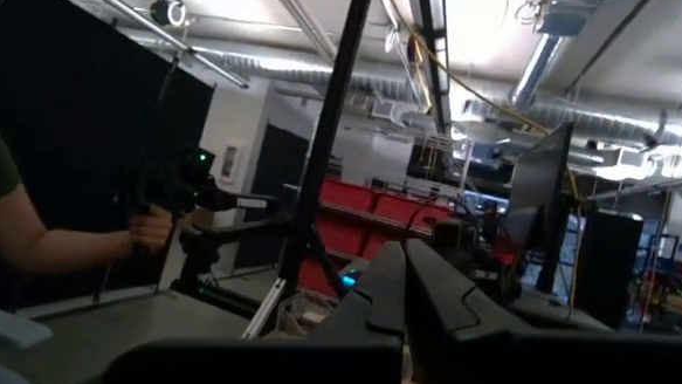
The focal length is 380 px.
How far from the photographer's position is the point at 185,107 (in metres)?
2.95

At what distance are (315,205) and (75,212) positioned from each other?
86.55 inches

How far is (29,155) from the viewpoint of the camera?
2.05 m

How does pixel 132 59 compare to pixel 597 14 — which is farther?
pixel 597 14

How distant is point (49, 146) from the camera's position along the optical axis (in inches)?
83.98

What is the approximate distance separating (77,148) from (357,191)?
1837mm

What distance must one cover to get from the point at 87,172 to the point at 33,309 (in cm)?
88.6

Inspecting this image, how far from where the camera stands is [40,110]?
204.2 centimetres

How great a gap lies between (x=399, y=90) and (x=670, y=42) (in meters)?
2.90

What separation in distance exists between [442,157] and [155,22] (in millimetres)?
4075

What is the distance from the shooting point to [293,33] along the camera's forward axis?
4.66 m

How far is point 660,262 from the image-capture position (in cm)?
469.5

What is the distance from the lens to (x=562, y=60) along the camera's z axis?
3967 millimetres

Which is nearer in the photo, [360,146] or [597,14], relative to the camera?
[597,14]

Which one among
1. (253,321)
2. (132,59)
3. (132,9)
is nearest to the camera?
(253,321)

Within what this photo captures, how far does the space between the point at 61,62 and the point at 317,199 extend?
203.9 centimetres

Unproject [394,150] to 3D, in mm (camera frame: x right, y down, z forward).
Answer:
(802, -615, 5613)

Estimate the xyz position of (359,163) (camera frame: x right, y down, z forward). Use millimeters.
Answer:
(282, -425, 5649)

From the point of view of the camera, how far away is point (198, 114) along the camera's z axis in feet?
10.18

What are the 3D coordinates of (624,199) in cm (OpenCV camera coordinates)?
(404.4, 11.0, 521.1)

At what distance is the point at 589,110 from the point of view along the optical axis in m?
4.31

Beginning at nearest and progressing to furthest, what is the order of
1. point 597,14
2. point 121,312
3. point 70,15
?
point 70,15 → point 121,312 → point 597,14

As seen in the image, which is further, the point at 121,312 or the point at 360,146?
the point at 360,146
